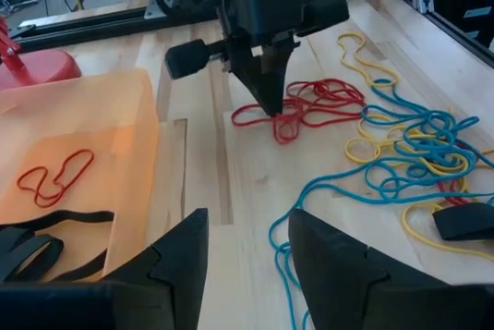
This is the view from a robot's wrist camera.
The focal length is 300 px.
In the left-right direction, the bin at 63,139 is displaced from the claw by 207 millimeters to the left.
The axial distance from the jaws to the bin at 63,139 is 259 millimeters.
